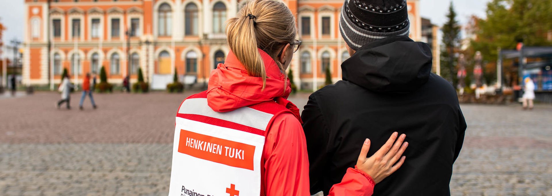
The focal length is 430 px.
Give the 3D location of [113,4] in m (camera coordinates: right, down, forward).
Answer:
(-17.59, -10.08, 46.53)

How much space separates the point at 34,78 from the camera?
46312 millimetres

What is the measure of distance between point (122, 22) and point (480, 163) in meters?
45.3

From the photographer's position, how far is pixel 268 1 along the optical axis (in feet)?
5.40

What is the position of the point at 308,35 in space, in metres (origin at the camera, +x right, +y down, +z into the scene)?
(3.47, -6.60, 45.72)

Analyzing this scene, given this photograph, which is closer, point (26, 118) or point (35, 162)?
point (35, 162)

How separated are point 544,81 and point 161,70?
33.8m

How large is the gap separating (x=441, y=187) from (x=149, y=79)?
146 ft

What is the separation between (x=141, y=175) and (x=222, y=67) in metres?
4.26

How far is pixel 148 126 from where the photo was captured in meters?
11.6

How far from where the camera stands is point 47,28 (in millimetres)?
45969

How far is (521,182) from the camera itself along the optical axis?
5062 mm

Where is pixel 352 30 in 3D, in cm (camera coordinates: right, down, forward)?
(29, -26, 164)

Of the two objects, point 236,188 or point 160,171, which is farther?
point 160,171

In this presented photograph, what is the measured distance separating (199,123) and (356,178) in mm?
622

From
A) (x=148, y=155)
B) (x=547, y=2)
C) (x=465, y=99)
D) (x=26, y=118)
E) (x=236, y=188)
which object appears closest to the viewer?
(x=236, y=188)

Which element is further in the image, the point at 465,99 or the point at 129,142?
the point at 465,99

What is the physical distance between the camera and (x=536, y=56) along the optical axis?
874 inches

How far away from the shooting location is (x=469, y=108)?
20.1 metres

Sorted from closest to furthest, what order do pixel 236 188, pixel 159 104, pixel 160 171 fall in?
pixel 236 188 < pixel 160 171 < pixel 159 104

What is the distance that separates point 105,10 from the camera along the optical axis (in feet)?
152

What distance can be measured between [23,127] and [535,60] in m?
25.3

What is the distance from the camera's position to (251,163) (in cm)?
150
